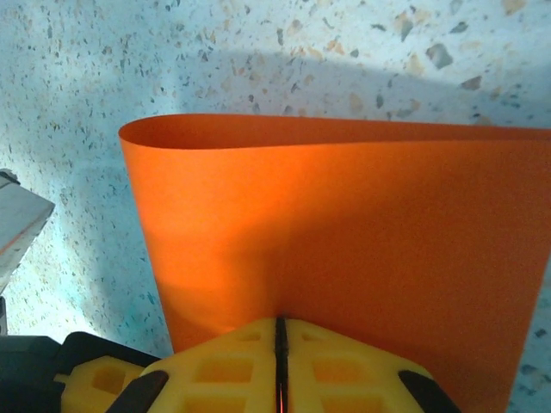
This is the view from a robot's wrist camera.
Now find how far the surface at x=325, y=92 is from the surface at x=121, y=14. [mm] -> Just about 81 mm.
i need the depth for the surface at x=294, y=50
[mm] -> That's 76 mm.
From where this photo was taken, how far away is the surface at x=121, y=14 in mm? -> 110 mm, roughly.
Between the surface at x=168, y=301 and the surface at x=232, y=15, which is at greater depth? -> It's the surface at x=168, y=301.
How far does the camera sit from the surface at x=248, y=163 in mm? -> Maybe 82 mm.
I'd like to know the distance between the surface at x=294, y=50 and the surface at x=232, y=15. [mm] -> roughly 22 mm
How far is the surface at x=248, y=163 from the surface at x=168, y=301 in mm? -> Looks like 61 mm.
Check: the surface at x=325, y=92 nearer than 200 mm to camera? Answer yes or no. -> yes
